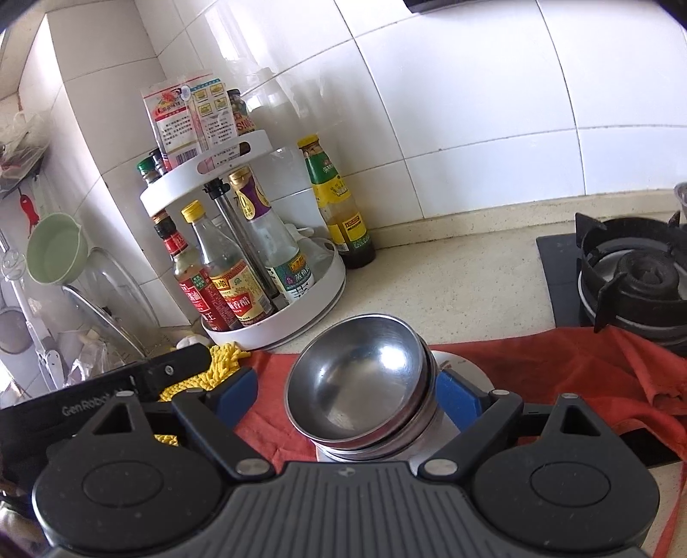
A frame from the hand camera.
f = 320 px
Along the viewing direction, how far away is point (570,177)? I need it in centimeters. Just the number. 44
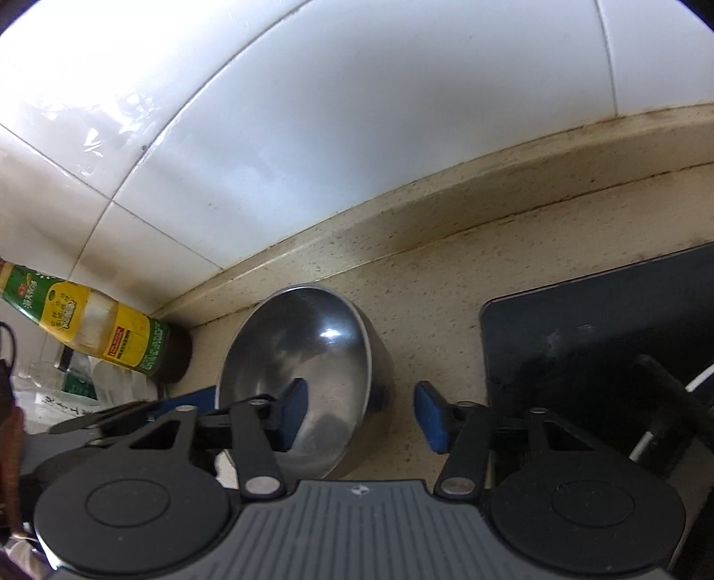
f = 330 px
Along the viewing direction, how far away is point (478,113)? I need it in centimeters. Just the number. 15
